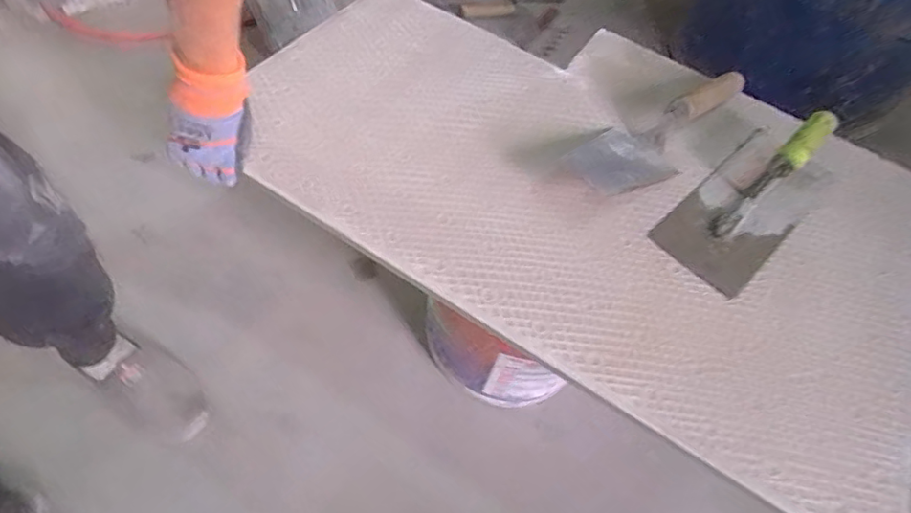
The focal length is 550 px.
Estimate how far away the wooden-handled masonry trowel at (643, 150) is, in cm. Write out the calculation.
Edges: (566, 168), (745, 82)
Actual span ≈ 23.3 cm
Apparent span = √((745 - 566)² + (168 - 82)²) = 199 px
Depth = focal length · actual span / apparent span = 550 · 23.3 / 199 = 64.4 cm
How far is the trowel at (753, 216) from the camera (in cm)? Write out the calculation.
Edges: (823, 110), (687, 269)
Actual span ≈ 22.6 cm
Apparent span = √((823 - 687)² + (269 - 110)²) = 209 px
Depth = focal length · actual span / apparent span = 550 · 22.6 / 209 = 59.5 cm
